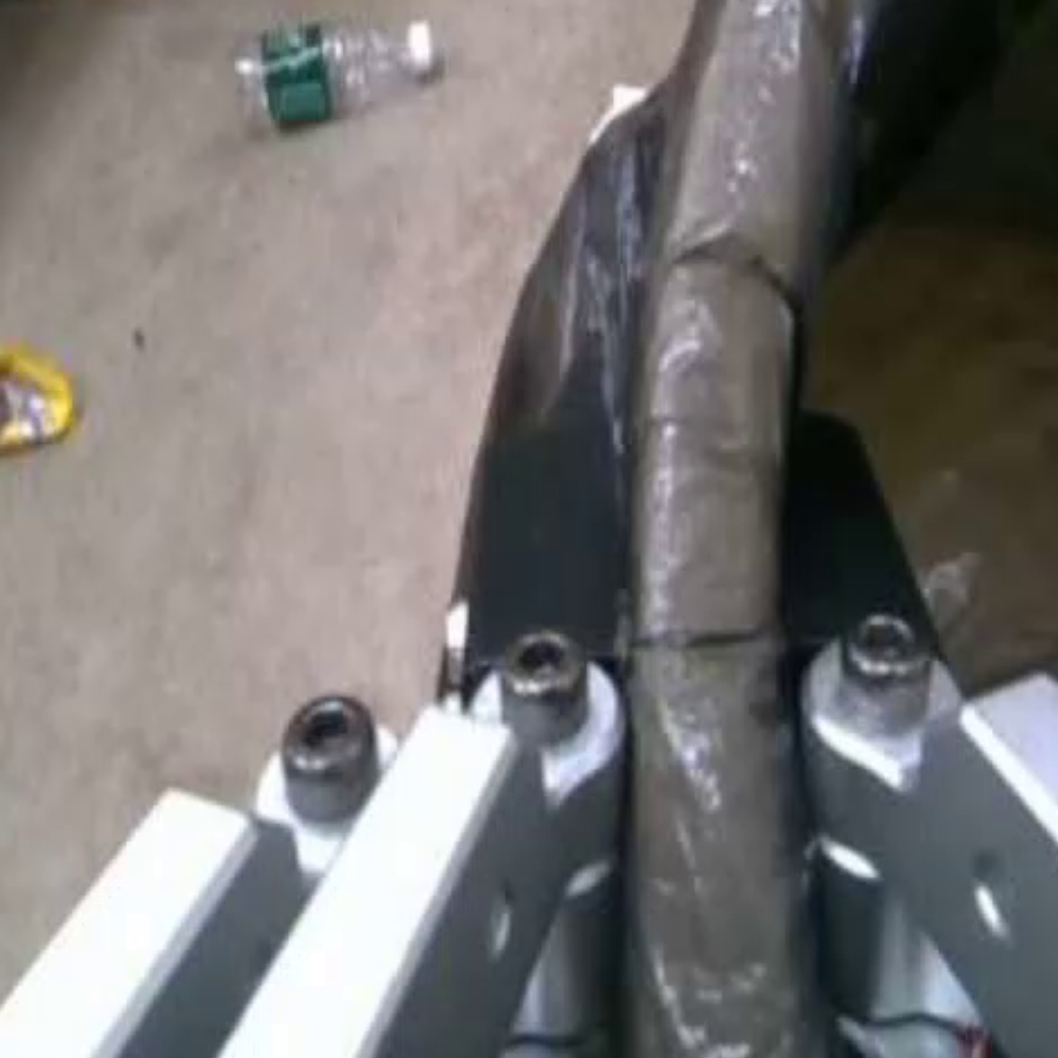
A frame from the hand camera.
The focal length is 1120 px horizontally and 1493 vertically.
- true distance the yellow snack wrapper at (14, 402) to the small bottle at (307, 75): 32 cm.
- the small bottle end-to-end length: 16 cm.
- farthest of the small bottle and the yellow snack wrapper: The small bottle.
